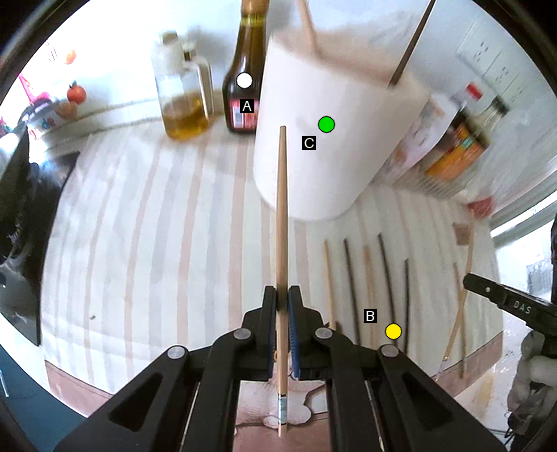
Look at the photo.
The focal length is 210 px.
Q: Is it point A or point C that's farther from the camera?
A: Point A
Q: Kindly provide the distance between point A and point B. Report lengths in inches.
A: 16.6 inches
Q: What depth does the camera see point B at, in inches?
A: 10.4 inches
